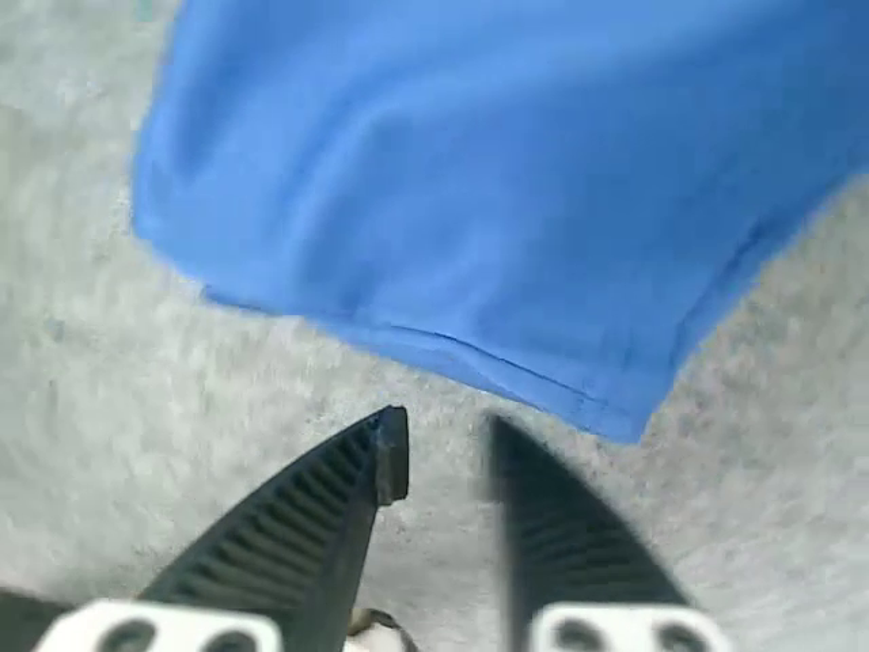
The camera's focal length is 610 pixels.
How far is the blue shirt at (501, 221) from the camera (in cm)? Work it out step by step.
True size ≈ 20.5 cm
Edges: (132, 221), (804, 221)
Size in pixels = 804 - 132 = 672 px
Distance = focal length * true size / size in pixels = 610 * 20.5 / 672 = 18.6 cm
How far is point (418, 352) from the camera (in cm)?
20.4
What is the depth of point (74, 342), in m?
0.21
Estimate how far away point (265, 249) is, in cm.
19.1
